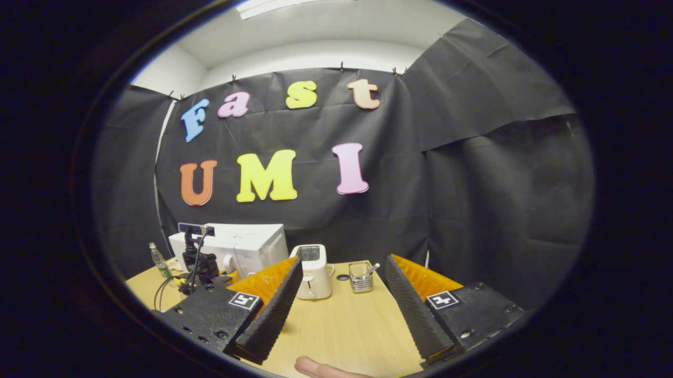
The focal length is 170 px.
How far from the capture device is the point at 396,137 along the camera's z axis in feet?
2.88

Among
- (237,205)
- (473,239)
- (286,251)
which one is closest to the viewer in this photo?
(473,239)

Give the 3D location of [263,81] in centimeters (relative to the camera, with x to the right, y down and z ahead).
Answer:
(-53.2, -89.7, 84.9)

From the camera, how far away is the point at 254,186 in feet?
2.78

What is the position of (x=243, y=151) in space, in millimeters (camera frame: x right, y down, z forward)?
(-554, -275, 848)

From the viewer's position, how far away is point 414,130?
2.869 ft

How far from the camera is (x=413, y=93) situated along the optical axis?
33.31 inches

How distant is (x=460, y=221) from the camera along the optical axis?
1.922 feet

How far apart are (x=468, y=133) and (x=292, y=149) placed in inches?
34.39

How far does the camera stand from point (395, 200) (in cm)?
86.3

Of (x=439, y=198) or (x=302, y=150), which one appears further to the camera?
(x=302, y=150)

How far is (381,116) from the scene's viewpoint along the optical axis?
0.87m

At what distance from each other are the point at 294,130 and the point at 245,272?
32.47 inches

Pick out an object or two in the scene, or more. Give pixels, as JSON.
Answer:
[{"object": "counter", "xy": [342, 325]}]

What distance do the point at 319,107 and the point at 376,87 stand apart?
1.417 ft

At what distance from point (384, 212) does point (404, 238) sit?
0.21 meters

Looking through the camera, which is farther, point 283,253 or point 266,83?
point 266,83

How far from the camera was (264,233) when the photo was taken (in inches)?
21.83
